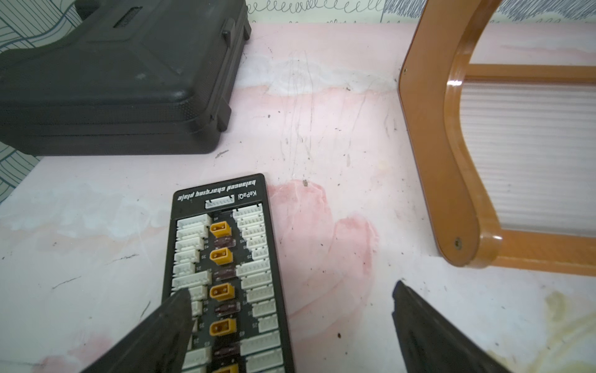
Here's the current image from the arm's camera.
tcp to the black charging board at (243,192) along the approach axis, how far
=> 6.8 centimeters
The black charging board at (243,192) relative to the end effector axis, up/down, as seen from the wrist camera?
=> up by 1.4 centimeters
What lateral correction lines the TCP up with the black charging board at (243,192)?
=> left by 3.6 centimeters
